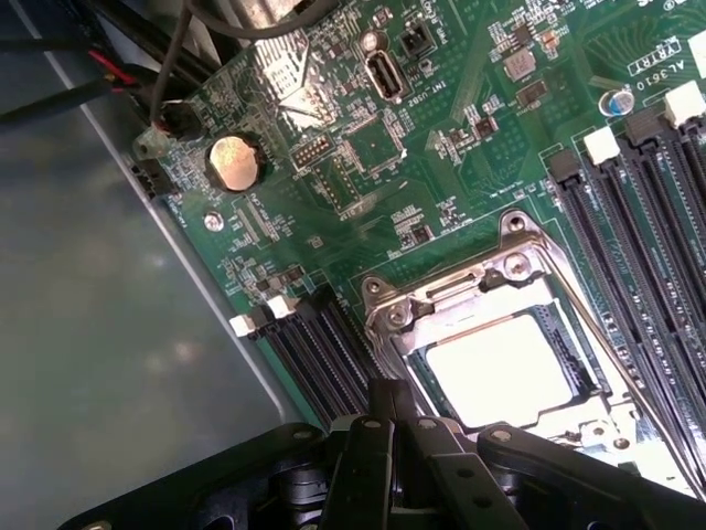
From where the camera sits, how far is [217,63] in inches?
6.68

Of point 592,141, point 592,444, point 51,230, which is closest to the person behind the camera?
point 592,141

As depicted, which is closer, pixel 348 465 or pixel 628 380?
pixel 348 465

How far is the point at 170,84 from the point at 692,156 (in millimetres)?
173

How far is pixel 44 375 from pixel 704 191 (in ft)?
0.633

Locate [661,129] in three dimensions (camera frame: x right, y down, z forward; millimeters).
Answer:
(78, -36, 109)

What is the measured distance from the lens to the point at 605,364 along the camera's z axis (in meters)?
0.150

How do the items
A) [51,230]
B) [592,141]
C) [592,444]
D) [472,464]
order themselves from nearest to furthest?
[472,464]
[592,141]
[51,230]
[592,444]

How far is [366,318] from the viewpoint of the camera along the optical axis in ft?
0.553

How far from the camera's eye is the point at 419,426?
0.367 feet

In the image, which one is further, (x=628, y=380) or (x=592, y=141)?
(x=628, y=380)

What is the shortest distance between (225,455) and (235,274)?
98 millimetres

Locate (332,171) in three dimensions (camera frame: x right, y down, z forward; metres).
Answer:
(-0.007, -0.035, 0.155)

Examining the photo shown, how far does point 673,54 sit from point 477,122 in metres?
0.053

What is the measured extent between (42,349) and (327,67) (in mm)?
121

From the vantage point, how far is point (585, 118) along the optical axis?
5.03 inches

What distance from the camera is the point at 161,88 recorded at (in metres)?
0.131

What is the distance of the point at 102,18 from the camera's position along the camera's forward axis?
0.174m

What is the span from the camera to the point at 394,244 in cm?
15.8

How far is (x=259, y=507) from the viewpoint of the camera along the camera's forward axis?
93 mm

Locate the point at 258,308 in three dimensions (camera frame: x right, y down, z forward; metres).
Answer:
(-0.035, 0.014, 0.163)

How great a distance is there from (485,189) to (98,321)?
0.132 meters

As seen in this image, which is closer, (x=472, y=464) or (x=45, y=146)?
(x=472, y=464)
